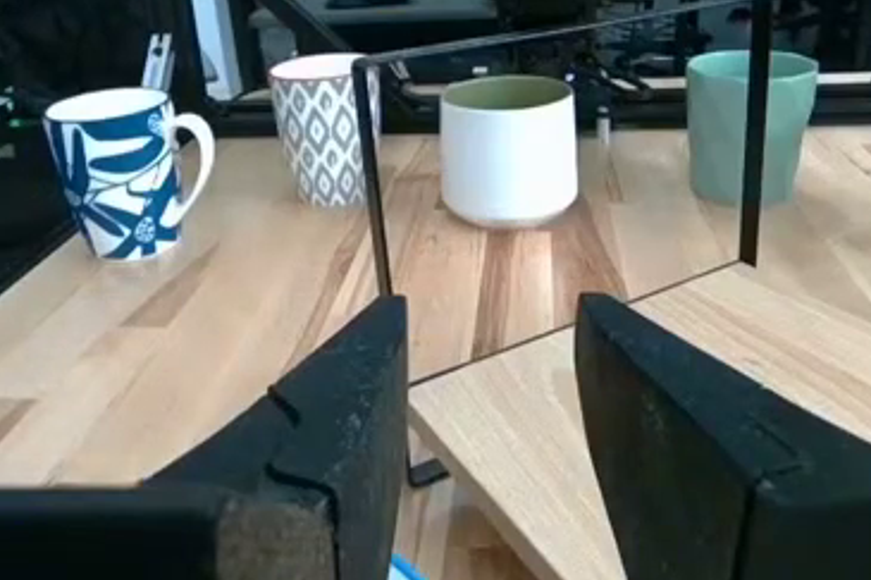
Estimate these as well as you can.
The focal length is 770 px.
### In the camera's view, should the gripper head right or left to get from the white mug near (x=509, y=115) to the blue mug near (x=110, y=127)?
left

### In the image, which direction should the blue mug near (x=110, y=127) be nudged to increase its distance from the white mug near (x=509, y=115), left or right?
left

